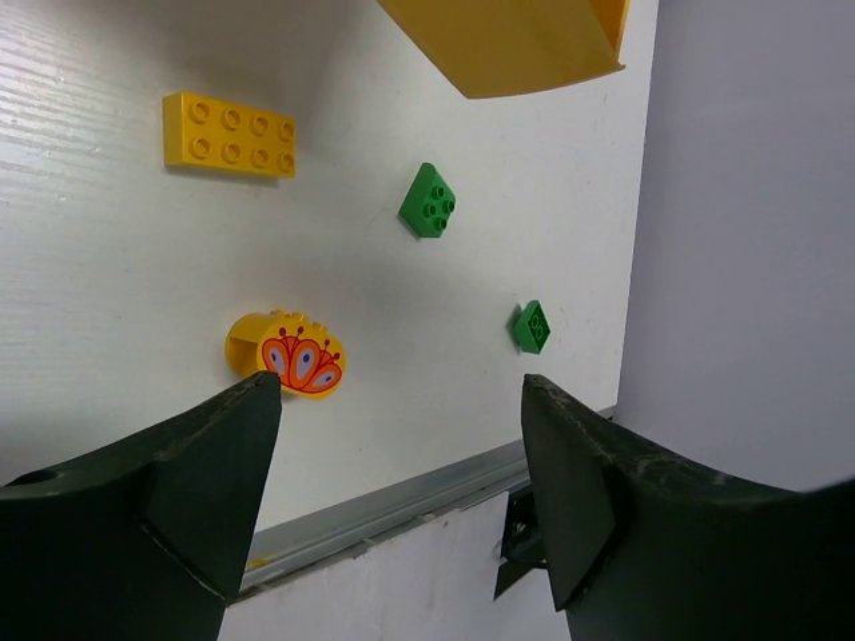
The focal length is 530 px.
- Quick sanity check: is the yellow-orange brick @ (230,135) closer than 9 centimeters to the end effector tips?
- nope
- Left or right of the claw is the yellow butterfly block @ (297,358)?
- left
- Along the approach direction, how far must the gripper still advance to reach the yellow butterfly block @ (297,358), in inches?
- 3.4 inches
